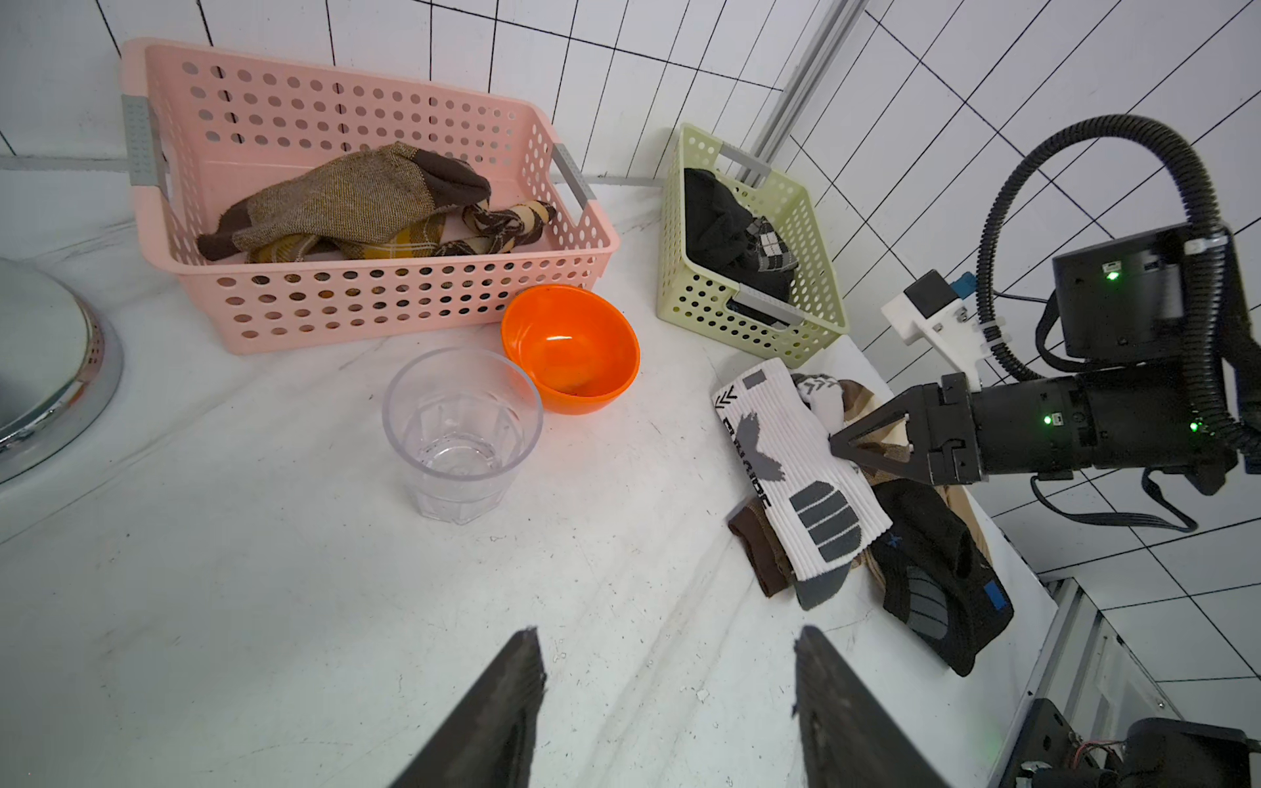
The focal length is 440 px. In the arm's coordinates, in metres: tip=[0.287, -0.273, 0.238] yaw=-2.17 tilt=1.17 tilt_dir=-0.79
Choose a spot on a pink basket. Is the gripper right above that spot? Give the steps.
Pink basket: at (381, 307)
Where the gripper would land: (493, 718)
Error right in the picture ≈ -0.133 m
Error up in the picture ≈ 0.227 m
Picture right, in the arm's axes = (cos(yaw), sin(yaw)) = (cos(-2.17), sin(-2.17)) = (-0.564, -0.826)
Picture up, in the arm's axes = (-sin(yaw), cos(yaw)) = (0.826, -0.564)
Move = error right × picture right + error up × picture up = -0.133 × (-0.564, -0.826) + 0.227 × (0.826, -0.564) = (0.263, -0.018) m
New position = tip + move = (0.287, -0.273) + (0.263, -0.018) = (0.550, -0.291) m
Length of the move = √(0.263² + (-0.018)²) = 0.264 m
Lined up (within 0.02 m)? 0.264 ≥ 0.02, so no
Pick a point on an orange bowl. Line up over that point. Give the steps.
Orange bowl: at (570, 349)
Where the gripper would land: (493, 718)
Error right in the picture ≈ 0.010 m
Error up in the picture ≈ 0.254 m
Picture right, in the arm's axes = (cos(yaw), sin(yaw)) = (cos(-2.17), sin(-2.17)) = (-0.564, -0.826)
Picture up, in the arm's axes = (-sin(yaw), cos(yaw)) = (0.826, -0.564)
Move = error right × picture right + error up × picture up = 0.010 × (-0.564, -0.826) + 0.254 × (0.826, -0.564) = (0.204, -0.152) m
New position = tip + move = (0.287, -0.273) + (0.204, -0.152) = (0.491, -0.425) m
Length of the move = √(0.204² + (-0.152)²) = 0.254 m
Lined up to begin with (within 0.02 m)? 0.254 ≥ 0.02, so no
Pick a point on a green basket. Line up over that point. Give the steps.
Green basket: at (688, 273)
Where the gripper would land: (493, 718)
Error right in the picture ≈ 0.104 m
Error up in the picture ≈ 0.339 m
Picture right, in the arm's axes = (cos(yaw), sin(yaw)) = (cos(-2.17), sin(-2.17)) = (-0.564, -0.826)
Picture up, in the arm's axes = (-sin(yaw), cos(yaw)) = (0.826, -0.564)
Move = error right × picture right + error up × picture up = 0.104 × (-0.564, -0.826) + 0.339 × (0.826, -0.564) = (0.221, -0.277) m
New position = tip + move = (0.287, -0.273) + (0.221, -0.277) = (0.508, -0.550) m
Length of the move = √(0.221² + (-0.277)²) = 0.354 m
Lined up to begin with (within 0.02 m)? 0.354 ≥ 0.02, so no
